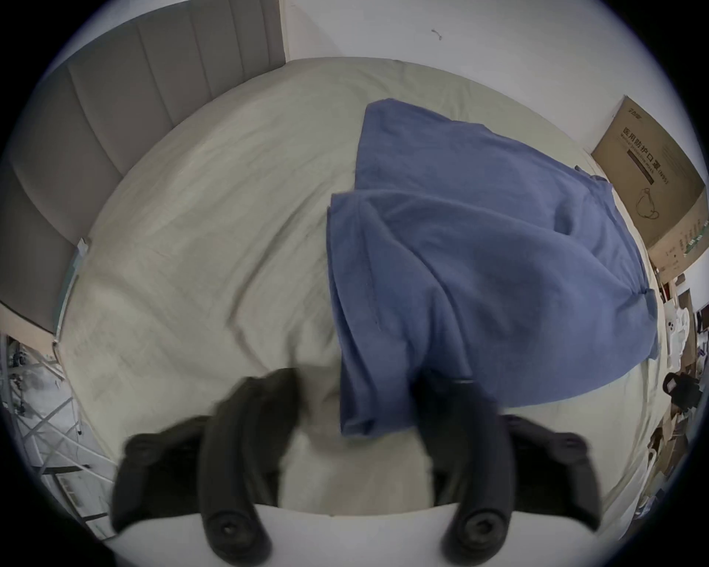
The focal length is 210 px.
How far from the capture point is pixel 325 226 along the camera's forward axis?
5.17 inches

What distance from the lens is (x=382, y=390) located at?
0.374 feet

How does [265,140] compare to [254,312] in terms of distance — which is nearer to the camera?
[254,312]

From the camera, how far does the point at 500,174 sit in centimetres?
16.7

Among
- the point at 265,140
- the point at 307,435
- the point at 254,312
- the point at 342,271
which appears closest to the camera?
the point at 307,435

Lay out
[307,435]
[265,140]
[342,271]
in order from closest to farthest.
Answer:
[307,435] → [342,271] → [265,140]

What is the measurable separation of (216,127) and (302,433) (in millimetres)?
377

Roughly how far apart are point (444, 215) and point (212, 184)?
21.2cm

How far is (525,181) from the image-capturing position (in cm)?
16.7

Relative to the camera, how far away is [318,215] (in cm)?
13.5

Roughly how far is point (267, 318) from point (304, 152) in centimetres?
15.2

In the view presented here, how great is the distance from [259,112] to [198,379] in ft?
1.09

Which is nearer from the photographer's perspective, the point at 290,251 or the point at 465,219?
the point at 290,251

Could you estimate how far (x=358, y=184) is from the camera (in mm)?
146

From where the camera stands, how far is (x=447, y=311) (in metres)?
0.13

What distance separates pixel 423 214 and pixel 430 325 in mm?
94

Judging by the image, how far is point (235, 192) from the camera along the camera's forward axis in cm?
14.5

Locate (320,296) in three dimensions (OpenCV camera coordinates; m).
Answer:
(-0.019, 0.007, 0.113)

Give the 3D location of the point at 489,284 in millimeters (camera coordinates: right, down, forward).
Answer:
(111, 0, 151)

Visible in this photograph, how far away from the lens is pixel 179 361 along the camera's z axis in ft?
0.31

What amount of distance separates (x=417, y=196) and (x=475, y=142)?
141mm

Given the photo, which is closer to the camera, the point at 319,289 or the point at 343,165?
the point at 319,289

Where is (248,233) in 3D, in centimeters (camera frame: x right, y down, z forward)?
(-7.2, -3.5, 12.9)
